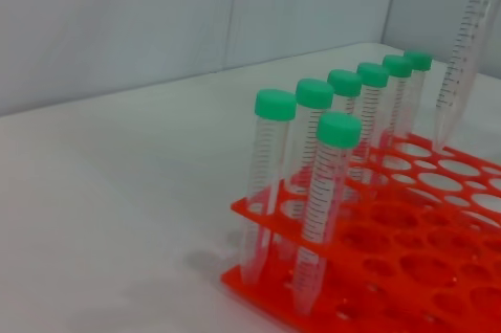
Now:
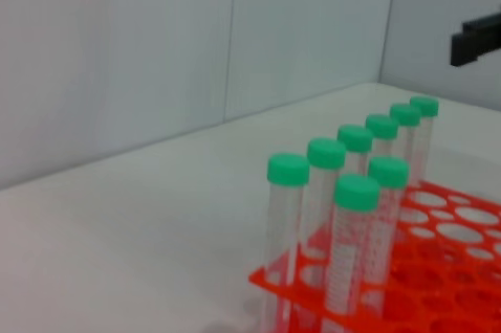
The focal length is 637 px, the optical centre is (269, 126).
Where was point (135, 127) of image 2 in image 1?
[134, 67]
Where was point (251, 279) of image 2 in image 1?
[233, 207]
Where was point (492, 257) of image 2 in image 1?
[468, 205]
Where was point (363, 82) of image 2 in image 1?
[364, 41]
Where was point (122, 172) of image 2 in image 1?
[118, 109]
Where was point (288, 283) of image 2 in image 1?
[269, 213]
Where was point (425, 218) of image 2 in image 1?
[408, 166]
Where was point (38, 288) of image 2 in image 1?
[31, 208]
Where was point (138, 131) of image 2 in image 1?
[137, 71]
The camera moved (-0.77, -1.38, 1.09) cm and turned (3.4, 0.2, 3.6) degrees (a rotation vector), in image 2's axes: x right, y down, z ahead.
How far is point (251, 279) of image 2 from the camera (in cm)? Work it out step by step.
Match in image 1: (233, 207)
Lens distortion: small
With the camera's turn undone = (233, 207) rotated by (-3.4, -0.2, -3.6) degrees = (237, 248)
Disparity in y = 248 − 279 = -31 px
Pixels from centre = 248 − 126 = 122 px
Depth = (focal length × move down − pixels from centre × move ahead) / disparity = (637 × (-1.38) − 122 × 1.09) / (-31) = (-879.06 − 132.98) / (-31) = -1012.04 / (-31) = 32.6 cm
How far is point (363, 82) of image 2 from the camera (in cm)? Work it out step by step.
Match in image 1: (364, 41)
Lens distortion: small
With the camera's turn undone = (364, 41) rotated by (-3.4, -0.2, -3.6) degrees = (357, 74)
Disparity in y = 74 − 82 = -8 px, too small to triangulate
Depth ≈ 98.7 cm
